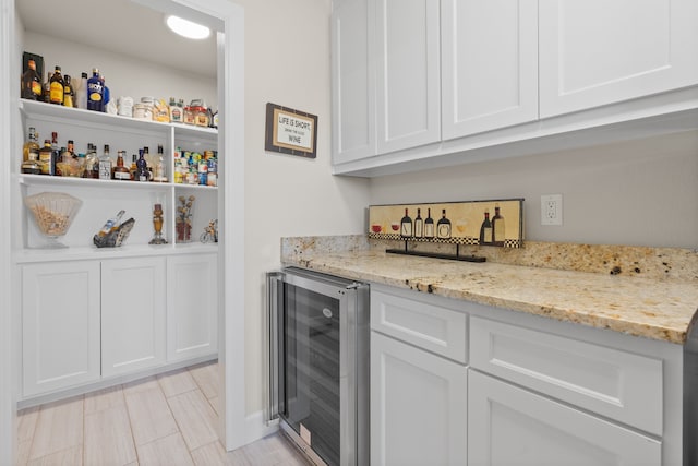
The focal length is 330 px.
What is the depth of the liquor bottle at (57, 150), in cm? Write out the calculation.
Edges: (55, 131), (57, 175)
Actual size ≈ 29.9 cm
Size in the image = √((57 - 55)² + (175 - 131)²) = 44 px
Distance from the camera = focal length · actual size / size in the image = 330 · 29.9 / 44 = 224.2 cm
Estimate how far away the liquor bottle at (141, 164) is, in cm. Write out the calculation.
Edges: (139, 148), (145, 181)
Actual size ≈ 25.1 cm
Size in the image = √((145 - 139)² + (181 - 148)²) = 34 px
Distance from the camera = focal length · actual size / size in the image = 330 · 25.1 / 34 = 243.6 cm
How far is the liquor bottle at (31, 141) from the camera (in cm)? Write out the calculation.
Edges: (34, 127), (27, 161)
Actual size ≈ 22.1 cm
Size in the image = √((34 - 27)² + (161 - 127)²) = 35 px
Distance from the camera = focal length · actual size / size in the image = 330 · 22.1 / 35 = 208.4 cm
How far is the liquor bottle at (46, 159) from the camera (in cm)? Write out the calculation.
Edges: (48, 139), (46, 174)
Actual size ≈ 22.9 cm
Size in the image = √((48 - 46)² + (174 - 139)²) = 35 px
Distance from the camera = focal length · actual size / size in the image = 330 · 22.9 / 35 = 215.9 cm
